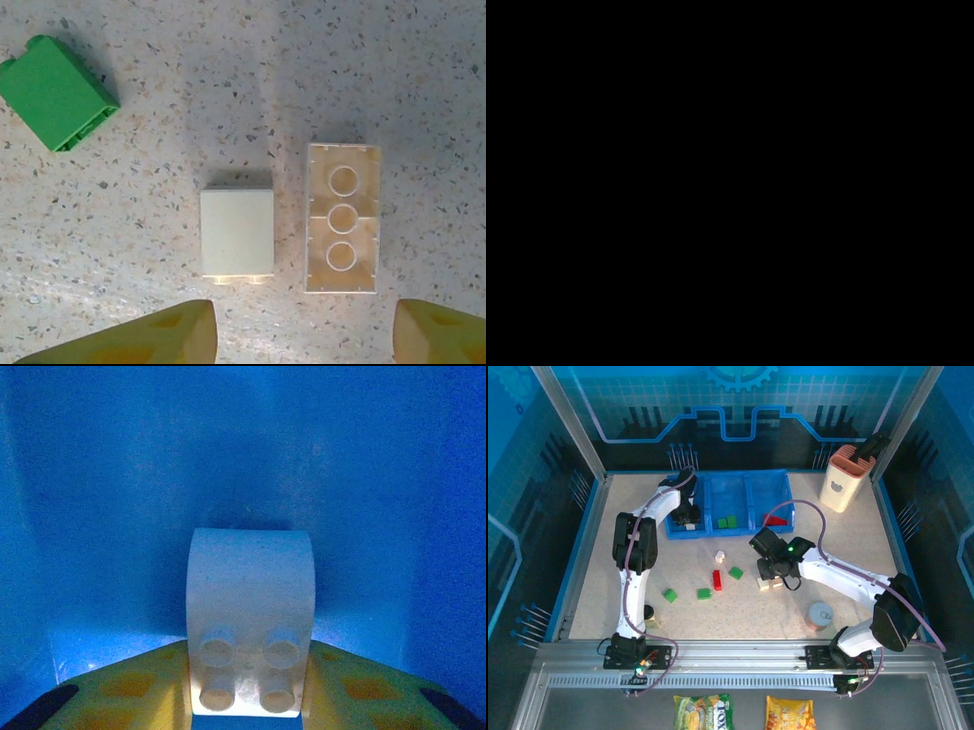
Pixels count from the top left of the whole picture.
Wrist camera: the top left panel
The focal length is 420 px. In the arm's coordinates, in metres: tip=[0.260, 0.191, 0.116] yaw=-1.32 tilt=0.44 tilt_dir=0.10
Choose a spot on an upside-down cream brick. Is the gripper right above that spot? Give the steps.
Upside-down cream brick: at (342, 217)
Going straight down, the gripper lands at: (288, 234)
Offset right in the picture ≈ 0.022 m
Offset up in the picture ≈ 0.011 m
Picture right, in the arm's axes = (cos(yaw), sin(yaw)) = (cos(-1.32), sin(-1.32)) = (0.248, -0.969)
Picture up, in the arm's axes = (-sin(yaw), cos(yaw)) = (0.969, 0.248)
Move = offset right × picture right + offset up × picture up = 0.022 × (0.248, -0.969) + 0.011 × (0.969, 0.248) = (0.016, -0.019) m
Target = tip + move = (0.260, 0.191) + (0.016, -0.019) = (0.276, 0.172) m
Length of the move = √(0.016² + (-0.019)²) = 0.025 m
Lined up (within 0.02 m)? 0.025 ≥ 0.02, so no
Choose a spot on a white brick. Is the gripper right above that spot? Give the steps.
White brick: at (237, 232)
Going straight down, the gripper lands at: (288, 234)
Offset right in the picture ≈ -0.023 m
Offset up in the picture ≈ 0.004 m
Picture right, in the arm's axes = (cos(yaw), sin(yaw)) = (cos(-1.32), sin(-1.32)) = (0.248, -0.969)
Picture up, in the arm's axes = (-sin(yaw), cos(yaw)) = (0.969, 0.248)
Move = offset right × picture right + offset up × picture up = -0.023 × (0.248, -0.969) + 0.004 × (0.969, 0.248) = (-0.002, 0.023) m
Target = tip + move = (0.260, 0.191) + (-0.002, 0.023) = (0.258, 0.214) m
Length of the move = √((-0.002)² + 0.023²) = 0.023 m
Lined up (within 0.02 m)? 0.023 ≥ 0.02, so no
